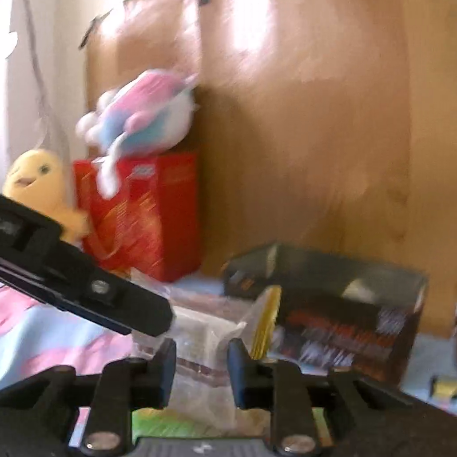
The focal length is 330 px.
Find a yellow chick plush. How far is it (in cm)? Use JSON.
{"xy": [34, 184], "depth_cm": 44.7}
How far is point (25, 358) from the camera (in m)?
0.294
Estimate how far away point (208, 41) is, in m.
0.437
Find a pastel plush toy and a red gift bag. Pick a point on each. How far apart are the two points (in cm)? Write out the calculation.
Pastel plush toy: at (145, 117), depth: about 40.0 cm
Red gift bag: at (145, 228), depth: about 47.2 cm
Gap in the image plane: about 14.0 cm
Depth gap = 47.2 - 40.0 = 7.2 cm
Total distance = sqrt(gap in the image plane^2 + depth gap^2) = sqrt(14.0^2 + 7.2^2) = 15.7 cm
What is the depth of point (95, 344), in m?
0.327
